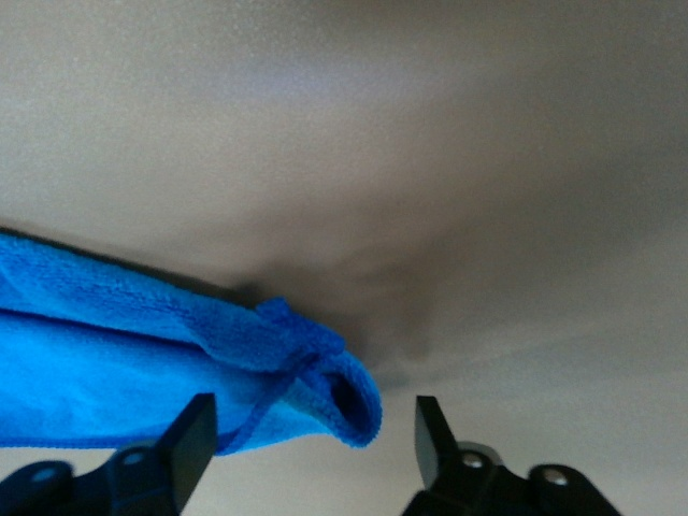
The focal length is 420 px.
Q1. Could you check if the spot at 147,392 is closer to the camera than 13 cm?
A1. no

